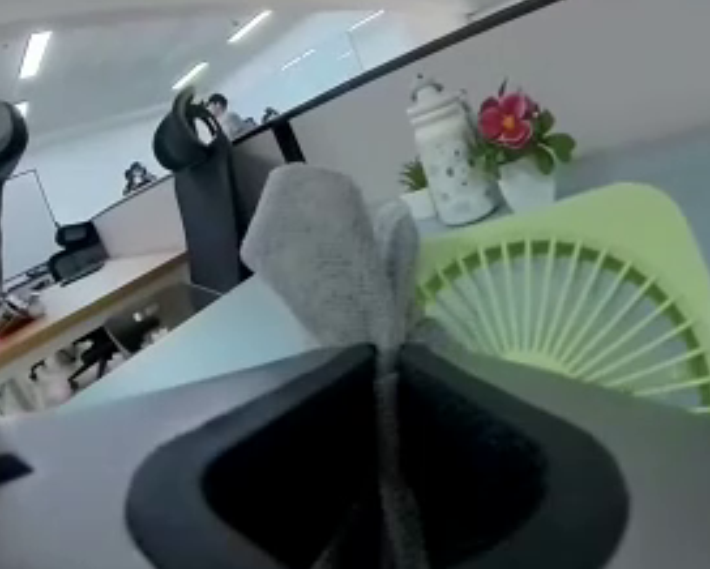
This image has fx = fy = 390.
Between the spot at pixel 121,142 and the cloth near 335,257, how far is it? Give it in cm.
Looks like 583.6 centimetres.
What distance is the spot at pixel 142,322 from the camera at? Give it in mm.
Maybe 1110 millimetres.
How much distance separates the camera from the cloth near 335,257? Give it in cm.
The cloth near 335,257 sits about 11.7 centimetres away.
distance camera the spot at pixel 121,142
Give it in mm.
The spot at pixel 121,142 sits about 4703 millimetres away.
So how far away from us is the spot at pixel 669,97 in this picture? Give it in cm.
It's roughly 38.4 centimetres from the lens.
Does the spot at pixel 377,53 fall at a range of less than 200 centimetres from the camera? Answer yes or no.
no
